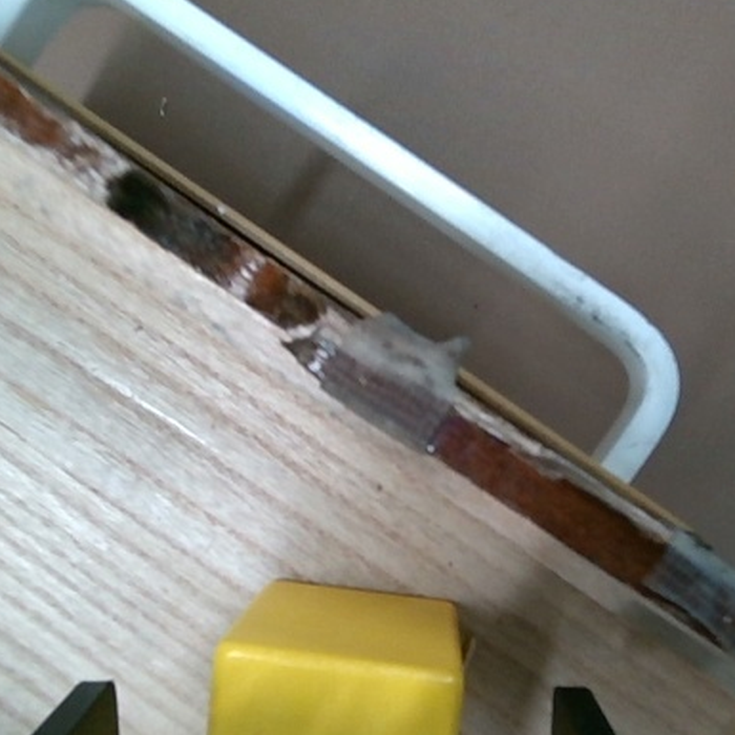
If the yellow block at (x=336, y=682) were pushed straight away from the white handle, which way would it move from the camera's view, right or left?
(A) left
(B) right
B
Looking from the camera, where would a wedge on the yellow block at (x=336, y=682) stop it from drifting sideways into the white handle, left or right?
(A) right
(B) left
B
